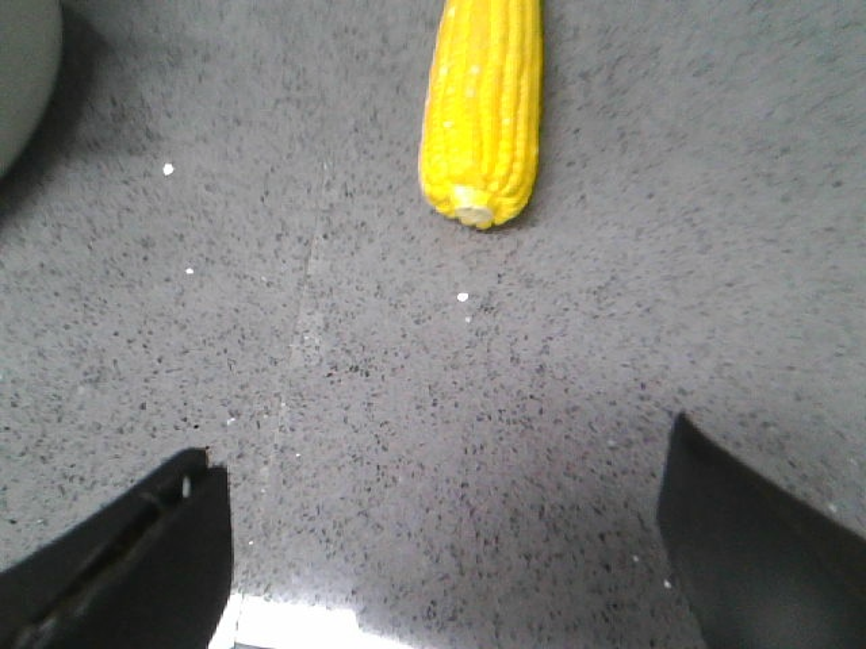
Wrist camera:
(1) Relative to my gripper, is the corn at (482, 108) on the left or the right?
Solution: Right
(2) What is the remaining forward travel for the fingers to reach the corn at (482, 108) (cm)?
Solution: About 19.2 centimetres
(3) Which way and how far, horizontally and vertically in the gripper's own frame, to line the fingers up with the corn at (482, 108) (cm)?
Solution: 1.8 centimetres right / 5.1 centimetres up
